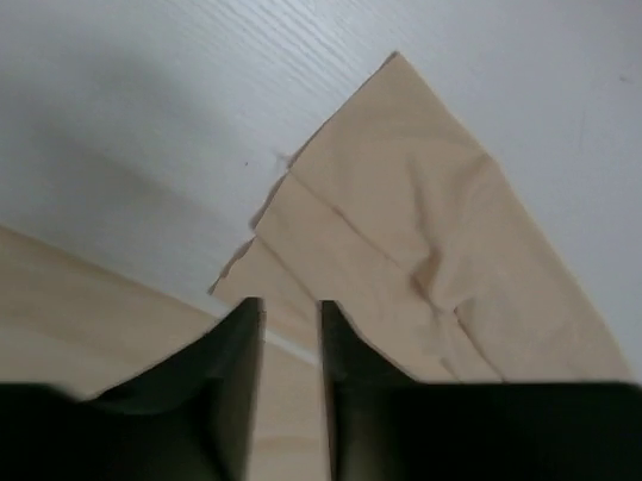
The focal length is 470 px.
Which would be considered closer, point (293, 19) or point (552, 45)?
point (293, 19)

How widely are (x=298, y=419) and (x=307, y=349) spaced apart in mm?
61

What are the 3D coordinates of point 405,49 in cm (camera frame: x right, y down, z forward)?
(4.4, -10.1, 25.1)

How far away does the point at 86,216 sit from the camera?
0.235 m

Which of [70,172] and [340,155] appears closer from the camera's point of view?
[70,172]

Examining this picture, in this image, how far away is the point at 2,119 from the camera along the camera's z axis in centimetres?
20.8

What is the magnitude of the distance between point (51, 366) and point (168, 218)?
114 mm

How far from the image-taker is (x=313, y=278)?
29.1cm

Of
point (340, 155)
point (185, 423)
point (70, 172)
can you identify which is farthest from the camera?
point (340, 155)

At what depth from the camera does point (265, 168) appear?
0.254m

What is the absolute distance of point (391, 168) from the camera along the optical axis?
27.7 cm

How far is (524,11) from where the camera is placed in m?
0.262

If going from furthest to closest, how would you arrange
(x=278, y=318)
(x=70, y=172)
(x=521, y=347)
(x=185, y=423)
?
(x=521, y=347), (x=278, y=318), (x=70, y=172), (x=185, y=423)

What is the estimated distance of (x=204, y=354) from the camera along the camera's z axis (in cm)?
9.6

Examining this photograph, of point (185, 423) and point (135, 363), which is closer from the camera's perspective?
point (185, 423)

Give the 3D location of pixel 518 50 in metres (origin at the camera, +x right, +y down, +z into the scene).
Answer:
(0.112, -0.107, 0.270)

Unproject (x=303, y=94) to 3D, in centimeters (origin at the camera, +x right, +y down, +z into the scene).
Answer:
(-0.9, -7.5, 24.4)

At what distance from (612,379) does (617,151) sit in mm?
232

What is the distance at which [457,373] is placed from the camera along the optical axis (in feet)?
1.202

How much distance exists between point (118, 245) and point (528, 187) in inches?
10.14

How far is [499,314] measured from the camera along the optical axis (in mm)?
356

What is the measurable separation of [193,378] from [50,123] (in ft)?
0.607

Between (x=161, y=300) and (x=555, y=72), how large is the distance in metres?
0.269
